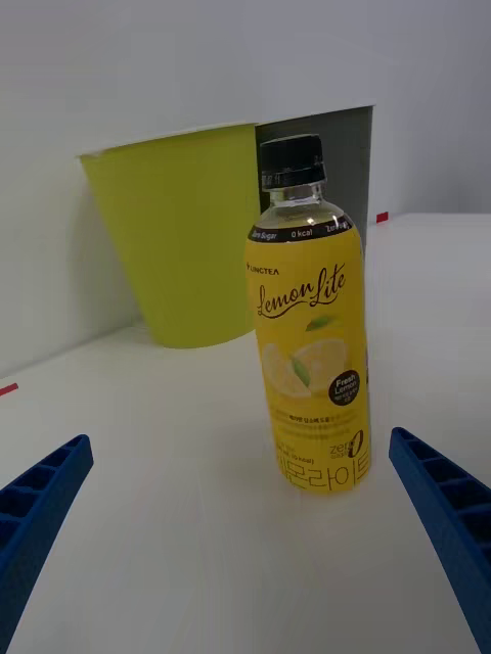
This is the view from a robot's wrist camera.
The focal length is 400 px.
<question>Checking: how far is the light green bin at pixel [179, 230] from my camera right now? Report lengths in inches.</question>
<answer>16.2 inches</answer>
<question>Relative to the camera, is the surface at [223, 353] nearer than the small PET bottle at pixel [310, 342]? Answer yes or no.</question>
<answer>No</answer>
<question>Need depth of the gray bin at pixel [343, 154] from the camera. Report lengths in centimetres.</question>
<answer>50.4 centimetres</answer>
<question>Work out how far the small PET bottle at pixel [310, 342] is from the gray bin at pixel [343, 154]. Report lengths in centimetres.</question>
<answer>38.6 centimetres</answer>
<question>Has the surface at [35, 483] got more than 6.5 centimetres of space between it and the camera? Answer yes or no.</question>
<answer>Yes</answer>
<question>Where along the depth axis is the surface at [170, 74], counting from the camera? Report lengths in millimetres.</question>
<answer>534 millimetres</answer>
